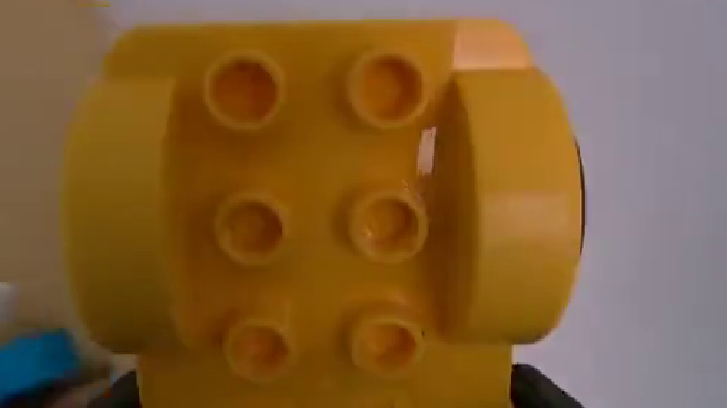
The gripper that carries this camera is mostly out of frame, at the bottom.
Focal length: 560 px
**Question:** Please give the horizontal and the vertical move that line up the jaws with the orange-yellow brick at pixel (321, 294). Give it in millimetres. Use signs: + is left and down.
**Answer:** +1, -31

**Question:** please estimate depth for the orange-yellow brick at pixel (321, 294)
Give it in millimetres.
**Answer:** 70

